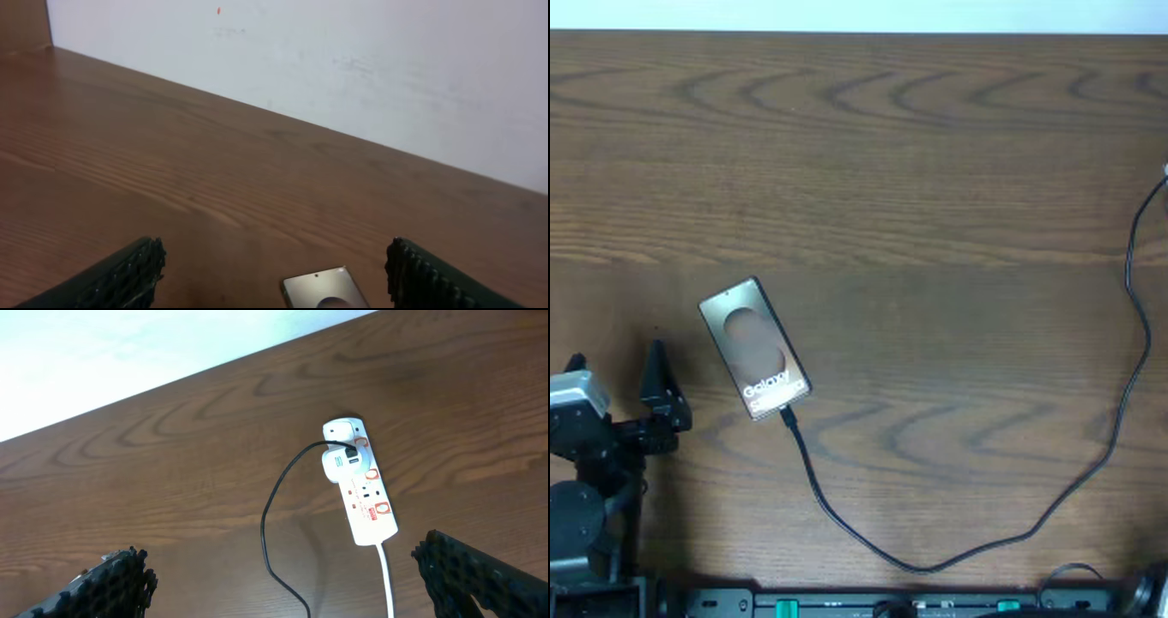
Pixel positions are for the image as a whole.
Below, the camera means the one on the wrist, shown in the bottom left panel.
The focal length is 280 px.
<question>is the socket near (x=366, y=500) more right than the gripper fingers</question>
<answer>Yes</answer>
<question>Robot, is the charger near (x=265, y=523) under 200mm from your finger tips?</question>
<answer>No</answer>
